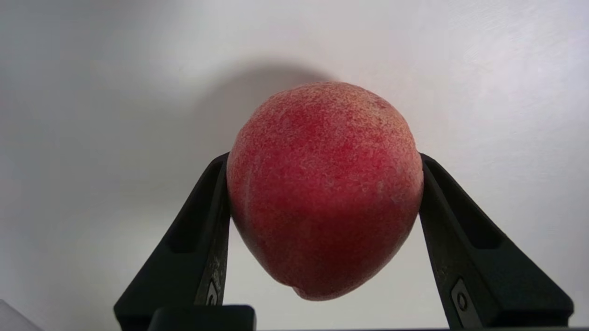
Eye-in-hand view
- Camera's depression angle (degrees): 66
